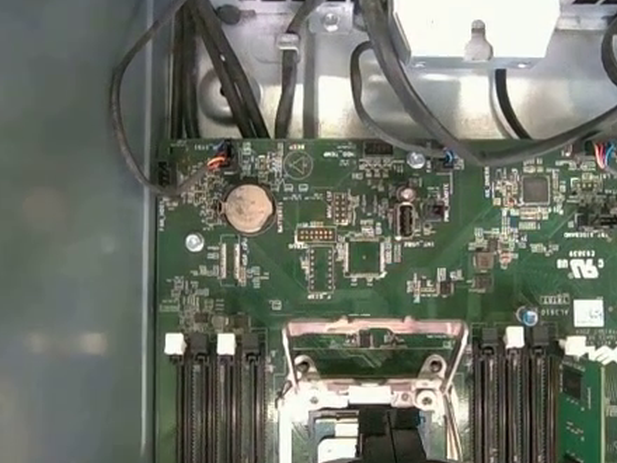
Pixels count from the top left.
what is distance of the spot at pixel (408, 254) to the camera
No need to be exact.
Around 235 millimeters.
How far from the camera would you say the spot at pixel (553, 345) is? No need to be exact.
Its depth is about 223 millimeters.
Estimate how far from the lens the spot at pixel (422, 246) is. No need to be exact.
It's roughly 235 millimeters from the lens.
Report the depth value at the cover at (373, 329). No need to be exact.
Estimated at 236 millimeters.
